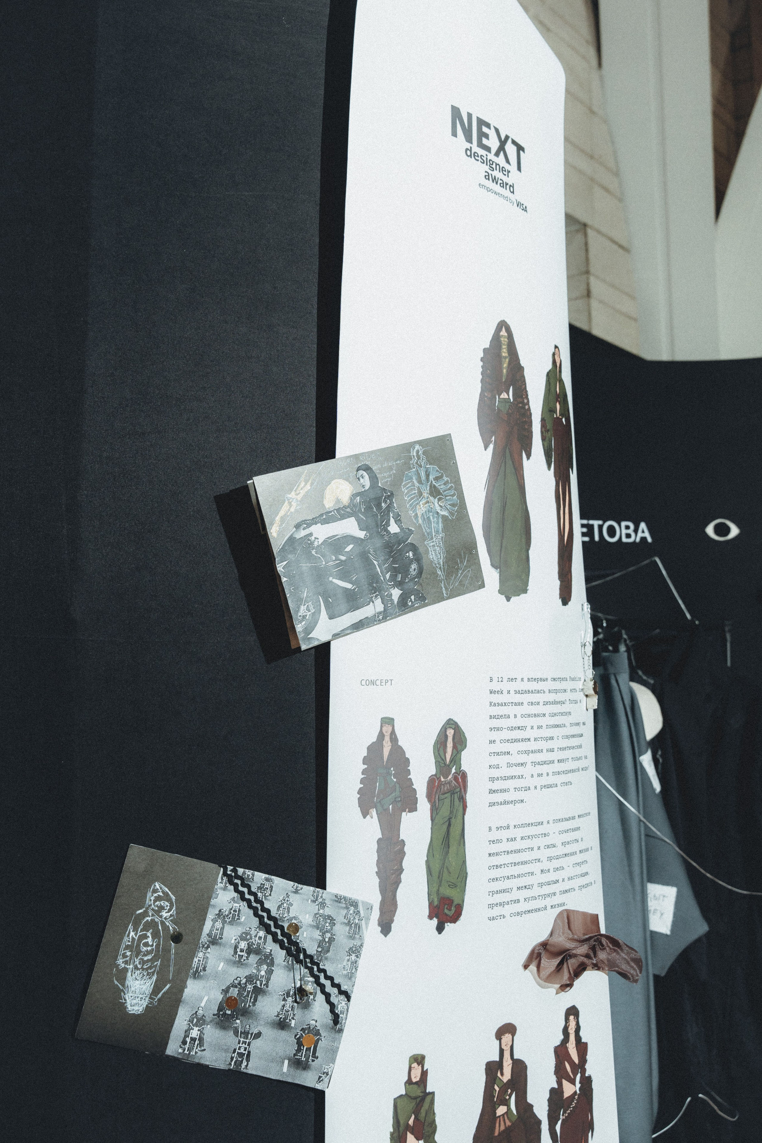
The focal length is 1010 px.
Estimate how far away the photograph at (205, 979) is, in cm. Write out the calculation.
Endpoints: (100, 948), (349, 1005)
True size ≈ 29.3 cm
Apparent size = √((349 - 100)² + (1005 - 948)²) = 255 px
Distance = focal length × true size / apparent size = 1010 × 29.3 / 255 = 116.1 cm
